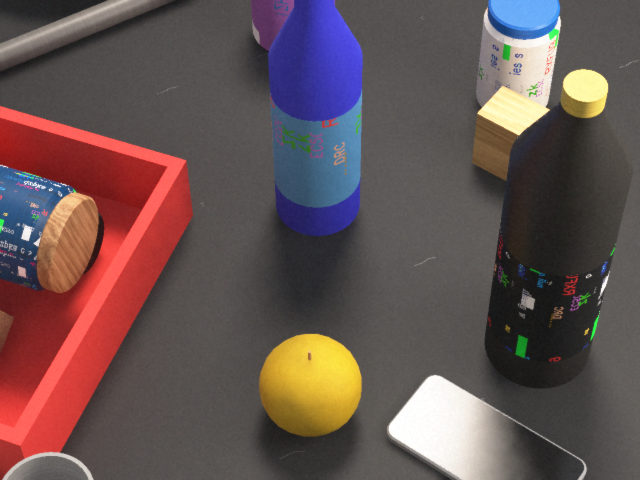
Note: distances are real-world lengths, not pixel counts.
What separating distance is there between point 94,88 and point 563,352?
1.764 feet

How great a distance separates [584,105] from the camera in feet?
3.251

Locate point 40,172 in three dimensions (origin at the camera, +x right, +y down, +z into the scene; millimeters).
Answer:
(-254, -61, 1348)

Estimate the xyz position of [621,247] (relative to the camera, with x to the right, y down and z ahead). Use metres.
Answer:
(0.266, 0.007, 1.304)

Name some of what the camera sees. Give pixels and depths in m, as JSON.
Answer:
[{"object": "bottle", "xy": [557, 237], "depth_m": 1.058}, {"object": "phone", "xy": [475, 438], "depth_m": 1.177}]

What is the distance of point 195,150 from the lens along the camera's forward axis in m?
1.379

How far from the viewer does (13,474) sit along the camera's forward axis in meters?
1.060

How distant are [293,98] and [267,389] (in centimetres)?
23.2

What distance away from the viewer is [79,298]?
1.272 metres

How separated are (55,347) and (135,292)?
0.081 m

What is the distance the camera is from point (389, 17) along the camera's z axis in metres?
1.486

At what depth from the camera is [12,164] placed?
135.5cm

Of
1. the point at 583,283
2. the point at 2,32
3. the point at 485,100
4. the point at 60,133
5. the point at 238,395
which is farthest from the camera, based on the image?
the point at 2,32

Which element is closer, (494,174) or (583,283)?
(583,283)

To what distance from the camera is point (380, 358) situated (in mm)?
1235

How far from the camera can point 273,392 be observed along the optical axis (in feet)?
3.761

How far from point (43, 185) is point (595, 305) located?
1.459ft

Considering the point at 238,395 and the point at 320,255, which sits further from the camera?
the point at 320,255
